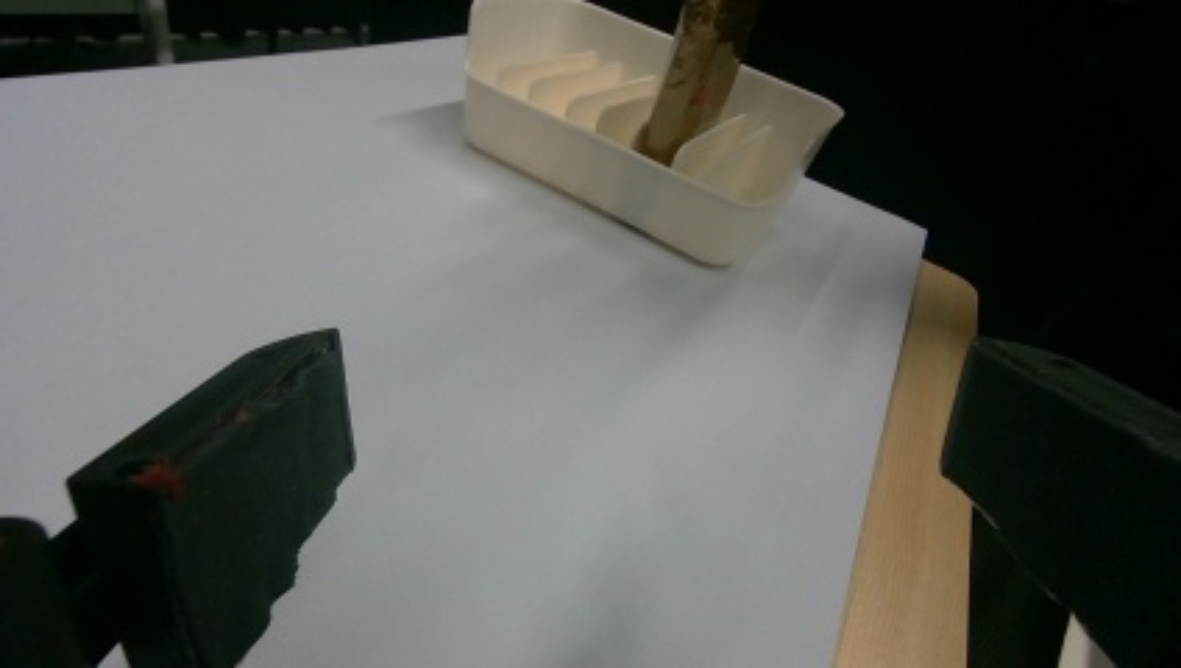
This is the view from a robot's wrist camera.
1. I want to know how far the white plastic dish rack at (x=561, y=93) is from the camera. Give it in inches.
About 15.6 in
